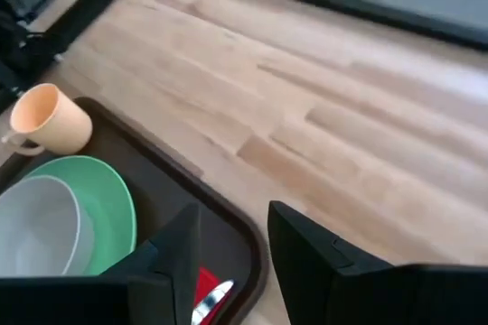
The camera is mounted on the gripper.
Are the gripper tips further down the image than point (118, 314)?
no

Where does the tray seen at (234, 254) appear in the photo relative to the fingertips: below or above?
below

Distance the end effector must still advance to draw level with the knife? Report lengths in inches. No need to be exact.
6 inches

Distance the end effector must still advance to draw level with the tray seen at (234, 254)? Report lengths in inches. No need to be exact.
7 inches

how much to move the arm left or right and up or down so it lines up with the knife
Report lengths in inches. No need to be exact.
left 0 inches; down 7 inches

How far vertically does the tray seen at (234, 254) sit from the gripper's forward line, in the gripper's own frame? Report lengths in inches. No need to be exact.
down 6 inches

